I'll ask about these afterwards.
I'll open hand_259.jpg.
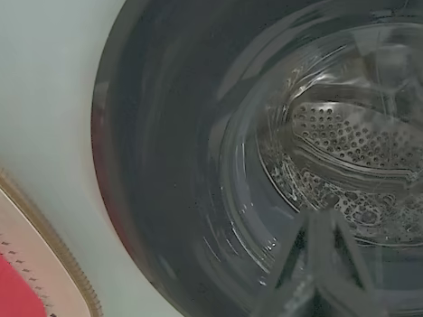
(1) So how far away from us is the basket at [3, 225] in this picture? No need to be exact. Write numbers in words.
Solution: Eighteen inches
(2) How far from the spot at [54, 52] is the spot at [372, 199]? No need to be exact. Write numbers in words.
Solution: Twelve inches
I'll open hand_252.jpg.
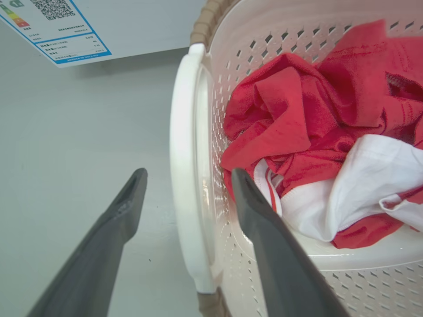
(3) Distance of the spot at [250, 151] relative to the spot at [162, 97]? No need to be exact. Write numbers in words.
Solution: Six inches
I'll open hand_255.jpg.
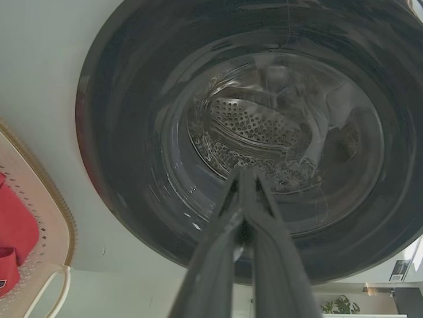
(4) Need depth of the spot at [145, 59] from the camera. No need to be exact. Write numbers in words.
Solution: Thirteen inches
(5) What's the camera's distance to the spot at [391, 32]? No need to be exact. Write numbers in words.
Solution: Ten inches
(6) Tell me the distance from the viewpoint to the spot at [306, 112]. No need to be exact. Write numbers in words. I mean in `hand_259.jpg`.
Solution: Fifteen inches
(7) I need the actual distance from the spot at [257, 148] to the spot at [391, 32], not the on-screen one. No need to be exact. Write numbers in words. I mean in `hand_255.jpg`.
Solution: Nine inches
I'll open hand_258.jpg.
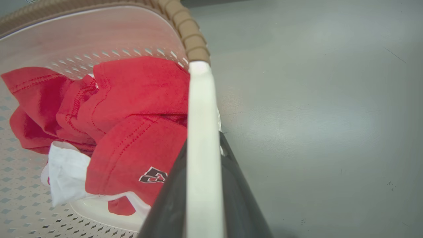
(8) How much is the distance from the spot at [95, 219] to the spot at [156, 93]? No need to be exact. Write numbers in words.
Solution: Eight inches
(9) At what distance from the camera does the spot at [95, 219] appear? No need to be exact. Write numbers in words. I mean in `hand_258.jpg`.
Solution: Nine inches
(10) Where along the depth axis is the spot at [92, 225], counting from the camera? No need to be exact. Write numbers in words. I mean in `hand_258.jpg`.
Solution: Eight inches
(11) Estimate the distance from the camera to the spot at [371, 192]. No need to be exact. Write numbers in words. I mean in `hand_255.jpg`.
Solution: Fourteen inches
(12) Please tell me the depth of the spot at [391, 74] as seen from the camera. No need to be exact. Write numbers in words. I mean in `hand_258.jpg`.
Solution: Eight inches
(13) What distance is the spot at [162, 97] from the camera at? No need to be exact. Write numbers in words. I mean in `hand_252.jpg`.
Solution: Eleven inches
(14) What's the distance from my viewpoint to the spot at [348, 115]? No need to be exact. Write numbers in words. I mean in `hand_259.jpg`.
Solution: Fifteen inches
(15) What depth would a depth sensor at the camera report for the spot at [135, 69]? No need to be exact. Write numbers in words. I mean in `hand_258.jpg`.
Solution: Six inches
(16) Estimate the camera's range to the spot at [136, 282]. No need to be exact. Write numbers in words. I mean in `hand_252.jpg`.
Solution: Nine inches
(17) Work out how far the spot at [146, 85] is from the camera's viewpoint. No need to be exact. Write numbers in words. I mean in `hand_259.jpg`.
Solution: Fourteen inches
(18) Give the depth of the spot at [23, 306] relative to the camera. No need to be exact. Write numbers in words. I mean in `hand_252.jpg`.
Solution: Nine inches
